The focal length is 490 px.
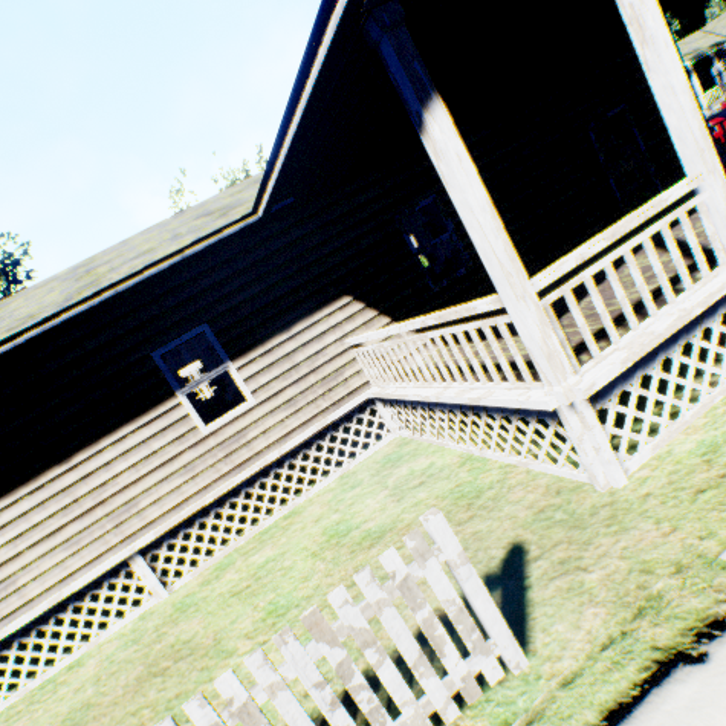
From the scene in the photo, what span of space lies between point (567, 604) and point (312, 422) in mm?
5710

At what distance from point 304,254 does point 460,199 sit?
16.4 feet

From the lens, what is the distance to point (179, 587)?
309 inches

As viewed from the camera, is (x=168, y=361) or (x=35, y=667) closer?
(x=35, y=667)

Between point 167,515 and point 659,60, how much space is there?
853cm

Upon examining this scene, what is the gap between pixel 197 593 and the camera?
7.23 metres

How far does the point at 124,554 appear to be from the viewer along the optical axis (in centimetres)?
747

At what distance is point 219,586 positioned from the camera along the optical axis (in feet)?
23.2

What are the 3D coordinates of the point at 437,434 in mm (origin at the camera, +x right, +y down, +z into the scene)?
(1152, 1144, 7621)

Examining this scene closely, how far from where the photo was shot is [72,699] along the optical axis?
20.0 feet

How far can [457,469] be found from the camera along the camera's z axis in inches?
261

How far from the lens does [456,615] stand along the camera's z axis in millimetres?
3100

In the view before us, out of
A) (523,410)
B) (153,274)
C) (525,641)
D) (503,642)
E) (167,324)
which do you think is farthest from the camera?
(167,324)

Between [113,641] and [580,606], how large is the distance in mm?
7098

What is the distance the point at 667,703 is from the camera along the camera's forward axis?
2.53 m

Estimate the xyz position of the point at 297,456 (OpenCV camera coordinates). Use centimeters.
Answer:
(-120, 170, 868)

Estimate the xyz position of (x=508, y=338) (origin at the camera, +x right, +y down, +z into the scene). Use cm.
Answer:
(138, -22, 479)

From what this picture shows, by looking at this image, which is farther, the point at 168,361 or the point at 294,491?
the point at 168,361

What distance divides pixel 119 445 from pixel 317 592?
421cm

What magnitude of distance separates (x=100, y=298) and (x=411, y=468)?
5.07 metres

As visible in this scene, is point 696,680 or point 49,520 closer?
point 696,680

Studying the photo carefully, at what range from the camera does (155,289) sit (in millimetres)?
7936

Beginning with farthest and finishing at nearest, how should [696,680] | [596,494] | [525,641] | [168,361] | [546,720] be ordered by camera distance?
[168,361] → [596,494] → [525,641] → [546,720] → [696,680]
